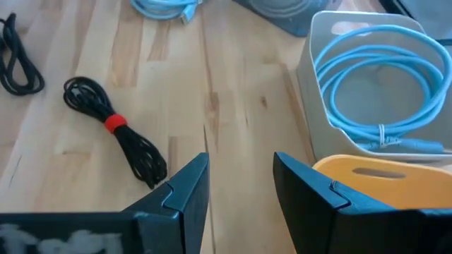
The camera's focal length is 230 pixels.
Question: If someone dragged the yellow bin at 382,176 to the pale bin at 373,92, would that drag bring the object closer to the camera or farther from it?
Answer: farther

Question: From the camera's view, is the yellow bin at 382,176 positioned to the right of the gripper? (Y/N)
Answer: Y

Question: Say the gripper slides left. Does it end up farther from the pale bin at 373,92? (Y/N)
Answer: Y

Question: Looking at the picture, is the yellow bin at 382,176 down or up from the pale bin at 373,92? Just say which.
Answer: down

